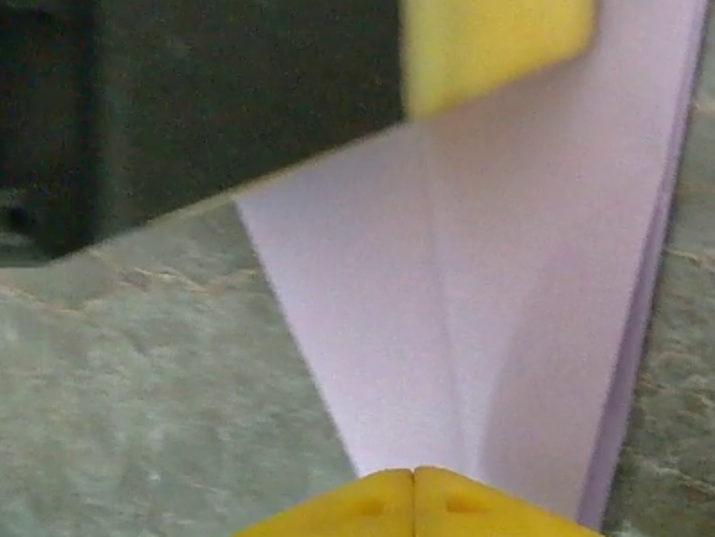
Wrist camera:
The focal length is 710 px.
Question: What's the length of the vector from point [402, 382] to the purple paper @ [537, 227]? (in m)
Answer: 0.037m

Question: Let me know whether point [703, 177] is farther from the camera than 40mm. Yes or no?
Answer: Yes

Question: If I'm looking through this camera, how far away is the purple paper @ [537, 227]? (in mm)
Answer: 107mm

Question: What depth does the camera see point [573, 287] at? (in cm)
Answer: 10.4cm

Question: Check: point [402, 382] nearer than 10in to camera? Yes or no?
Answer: Yes

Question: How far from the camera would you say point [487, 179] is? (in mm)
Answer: 112mm

